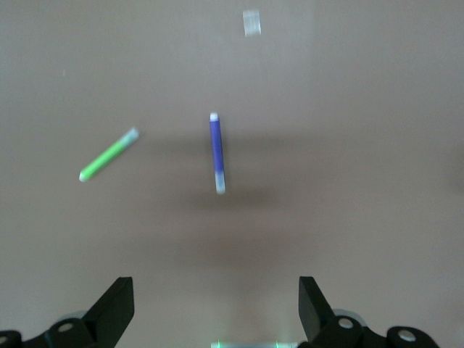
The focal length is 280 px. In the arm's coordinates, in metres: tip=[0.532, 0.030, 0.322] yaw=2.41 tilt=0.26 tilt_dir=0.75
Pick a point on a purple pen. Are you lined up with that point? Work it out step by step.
Purple pen: at (216, 151)
Going straight down, the gripper lands at: (232, 147)
Gap right in the image ≈ -0.026 m
Gap up in the image ≈ -0.005 m
Image right, in the arm's axes = (cos(yaw), sin(yaw)) = (cos(2.41), sin(2.41)) = (-0.744, 0.668)
Image up, in the arm's axes = (-sin(yaw), cos(yaw)) = (-0.668, -0.744)
Move = gap right × image right + gap up × image up = -0.026 × (-0.744, 0.668) + (-0.005) × (-0.668, -0.744) = (0.023, -0.014) m
Goal = tip + move = (0.532, 0.030) + (0.023, -0.014) = (0.555, 0.016) m
Distance to move = √(0.023² + (-0.014)²) = 0.027 m
Lined up (within 0.02 m)? 0.027 ≥ 0.02, so no
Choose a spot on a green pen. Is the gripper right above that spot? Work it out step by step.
Green pen: at (107, 156)
Going straight down, the gripper lands at: (232, 147)
Gap right in the image ≈ -0.213 m
Gap up in the image ≈ -0.010 m
Image right, in the arm's axes = (cos(yaw), sin(yaw)) = (cos(2.41), sin(2.41)) = (-0.744, 0.668)
Image up, in the arm's axes = (-sin(yaw), cos(yaw)) = (-0.668, -0.744)
Move = gap right × image right + gap up × image up = -0.213 × (-0.744, 0.668) + (-0.010) × (-0.668, -0.744) = (0.165, -0.135) m
Goal = tip + move = (0.532, 0.030) + (0.165, -0.135) = (0.697, -0.105) m
Distance to move = √(0.165² + (-0.135)²) = 0.213 m
Lined up (within 0.02 m)? 0.213 ≥ 0.02, so no
